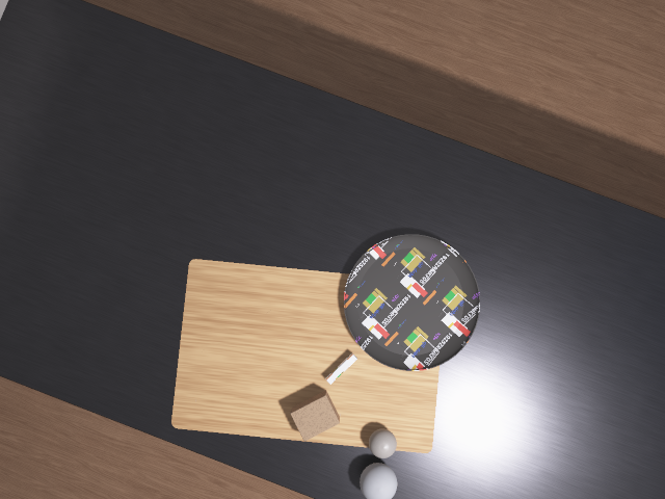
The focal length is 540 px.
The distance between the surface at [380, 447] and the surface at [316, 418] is 5 in.
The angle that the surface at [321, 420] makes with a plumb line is 90°.
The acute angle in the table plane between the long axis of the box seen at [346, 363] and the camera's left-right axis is 43°.
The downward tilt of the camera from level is 87°.
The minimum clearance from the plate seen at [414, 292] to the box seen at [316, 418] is 4 in.
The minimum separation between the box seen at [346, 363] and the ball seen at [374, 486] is 6 in.
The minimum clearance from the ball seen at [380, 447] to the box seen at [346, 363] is 5 in.
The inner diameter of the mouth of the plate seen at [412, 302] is 10 in.
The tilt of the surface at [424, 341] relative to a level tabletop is 0°.
